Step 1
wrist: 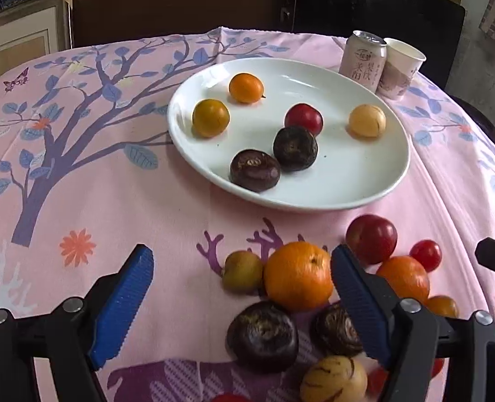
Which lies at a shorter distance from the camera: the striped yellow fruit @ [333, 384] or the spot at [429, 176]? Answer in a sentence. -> Between the striped yellow fruit @ [333, 384] and the spot at [429, 176], the one that comes first in depth is the striped yellow fruit @ [333, 384].
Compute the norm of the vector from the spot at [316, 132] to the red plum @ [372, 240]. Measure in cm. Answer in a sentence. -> Measured in 3D, the distance from the spot at [316, 132] to the red plum @ [372, 240] is 12.8 centimeters.
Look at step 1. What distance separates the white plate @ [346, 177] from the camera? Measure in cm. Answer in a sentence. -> Looking through the camera, the white plate @ [346, 177] is about 25.7 centimeters away.
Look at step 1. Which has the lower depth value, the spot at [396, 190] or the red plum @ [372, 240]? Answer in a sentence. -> Out of the spot at [396, 190] and the red plum @ [372, 240], closest to the camera is the red plum @ [372, 240].
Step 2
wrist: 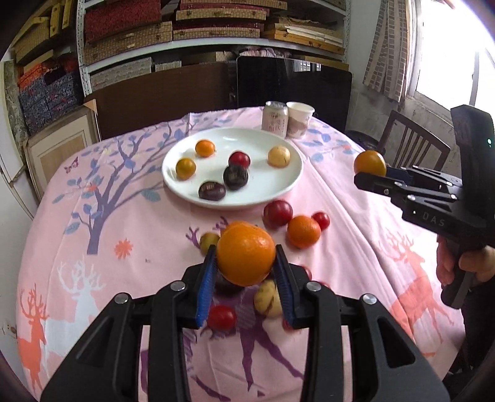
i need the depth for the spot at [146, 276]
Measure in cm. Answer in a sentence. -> The estimated depth of the spot at [146, 276] from the camera is 20.4 centimeters.
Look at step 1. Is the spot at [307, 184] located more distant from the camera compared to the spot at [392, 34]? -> No.
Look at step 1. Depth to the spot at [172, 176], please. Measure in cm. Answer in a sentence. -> Seen from the camera, the spot at [172, 176] lies at a depth of 24.7 centimeters.
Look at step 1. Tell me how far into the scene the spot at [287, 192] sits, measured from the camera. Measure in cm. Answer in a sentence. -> The distance between the lens and the spot at [287, 192] is 23.9 centimeters.
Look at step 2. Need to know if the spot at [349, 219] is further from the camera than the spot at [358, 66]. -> No.
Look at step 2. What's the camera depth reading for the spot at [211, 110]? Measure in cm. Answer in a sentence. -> From the lens, the spot at [211, 110] is about 106.9 centimeters away.
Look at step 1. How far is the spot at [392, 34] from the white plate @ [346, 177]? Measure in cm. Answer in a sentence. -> Taking depth into account, the spot at [392, 34] and the white plate @ [346, 177] are 114.0 centimeters apart.
